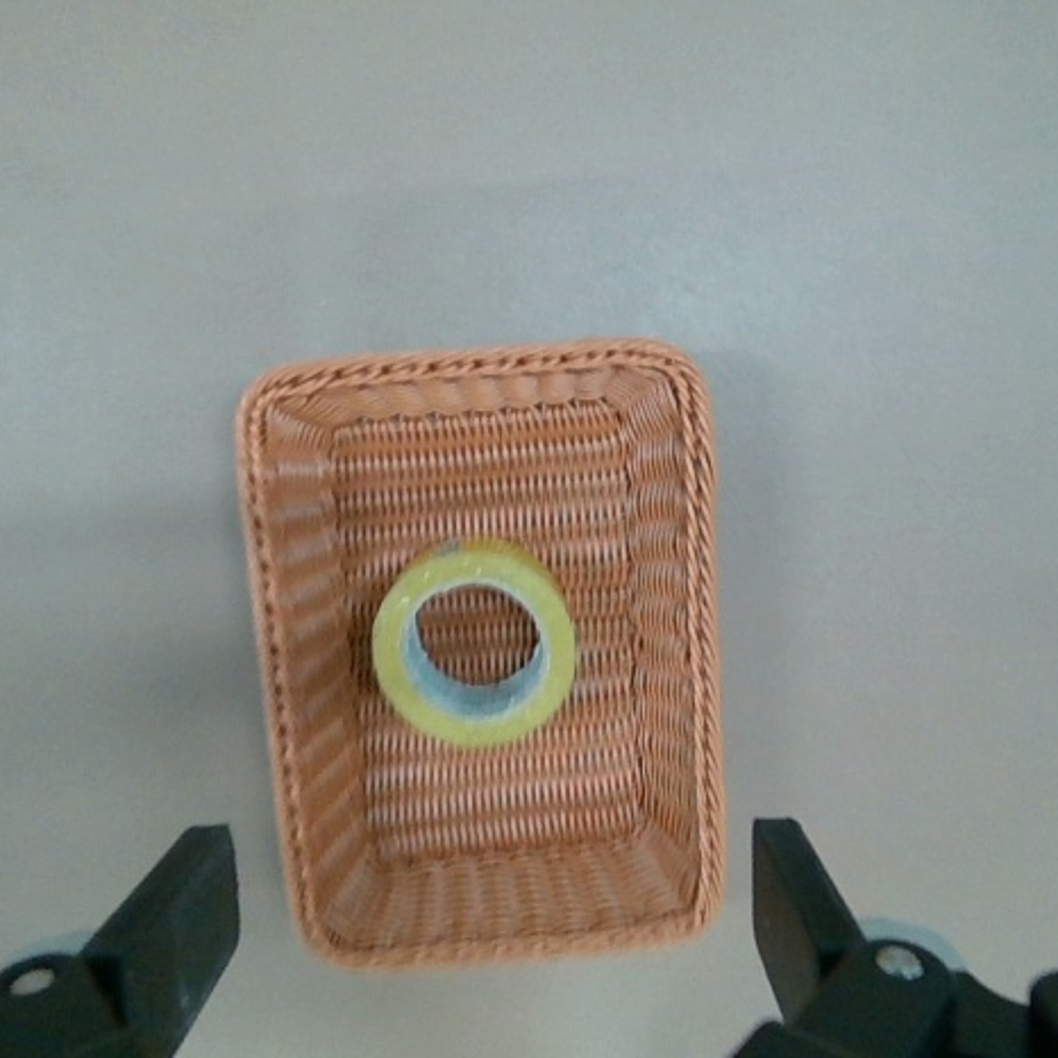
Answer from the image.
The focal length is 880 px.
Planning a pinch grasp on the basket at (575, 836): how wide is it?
around 0.243 meters
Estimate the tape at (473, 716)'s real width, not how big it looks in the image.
around 0.107 meters
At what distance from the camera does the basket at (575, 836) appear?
around 0.547 meters
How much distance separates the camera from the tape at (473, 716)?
around 0.491 meters
